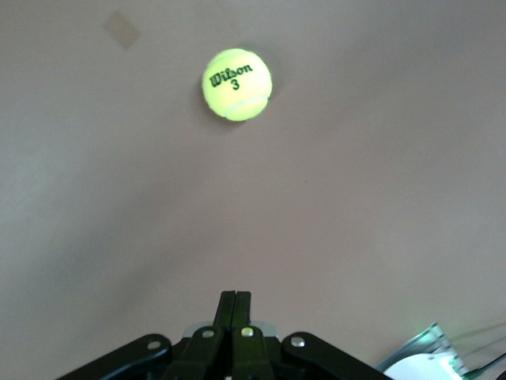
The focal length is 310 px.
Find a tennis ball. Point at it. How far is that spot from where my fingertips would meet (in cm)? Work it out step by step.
Where the fingertips would meet: at (236, 309), depth ~ 16.4 cm
Tennis ball: at (236, 78), depth ~ 28.3 cm
Ahead = object depth - fingertip depth = 28.3 - 16.4 = 11.9 cm
Right of the fingertips ~ -0.8 cm
Down from the fingertips ~ -16.8 cm
Distance = sqrt(ahead**2 + right**2 + down**2) = sqrt(11.9**2 + (-0.8)**2 + (-16.8)**2) = 20.6 cm
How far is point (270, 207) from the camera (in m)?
0.40
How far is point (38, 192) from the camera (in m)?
0.34
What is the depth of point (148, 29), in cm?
30.6
